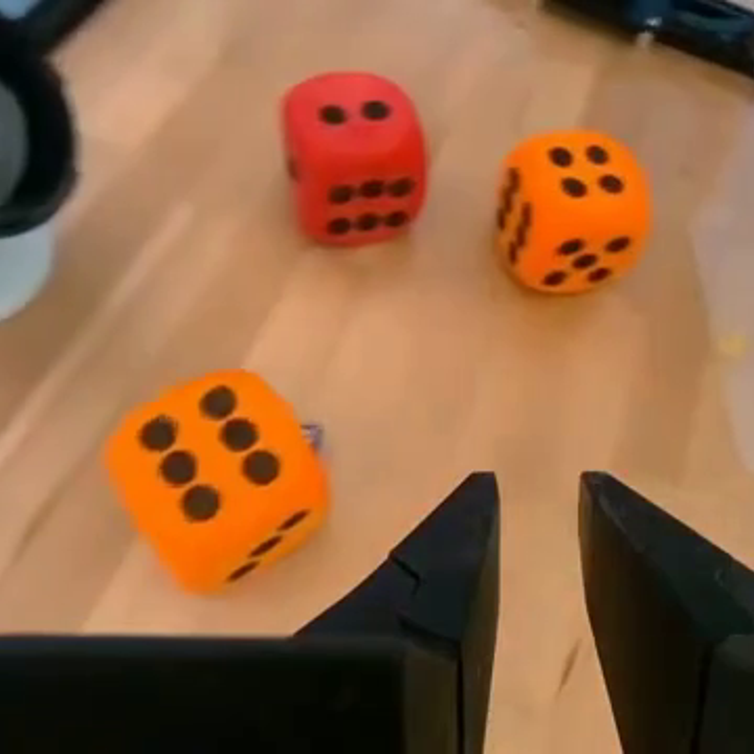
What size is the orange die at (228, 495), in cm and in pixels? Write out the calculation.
True size ≈ 10.1 cm
Edge pixels: (172, 389), (265, 565)
Size in pixels = √((265 − 172)² + (565 − 389)²) = 199 px
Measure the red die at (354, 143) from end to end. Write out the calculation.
True size ≈ 11.4 cm
Edge pixels: (340, 73), (374, 241)
Size in pixels = √((374 − 340)² + (241 − 73)²) = 171 px
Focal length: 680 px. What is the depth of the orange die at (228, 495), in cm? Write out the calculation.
Depth = focal length × true size ÷ size in pixels = 680 × 10.1 ÷ 199 = 34.5 cm
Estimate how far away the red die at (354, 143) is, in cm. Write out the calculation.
Depth = focal length × true size ÷ size in pixels = 680 × 11.4 ÷ 171 = 45.3 cm
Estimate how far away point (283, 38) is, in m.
0.595
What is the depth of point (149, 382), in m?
0.416
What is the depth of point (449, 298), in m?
0.480
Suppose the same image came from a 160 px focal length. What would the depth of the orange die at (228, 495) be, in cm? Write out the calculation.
Depth = focal length × true size ÷ size in pixels = 160 × 10.1 ÷ 199 = 8.1 cm
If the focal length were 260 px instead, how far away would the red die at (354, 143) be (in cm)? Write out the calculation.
Depth = focal length × true size ÷ size in pixels = 260 × 11.4 ÷ 171 = 17.3 cm
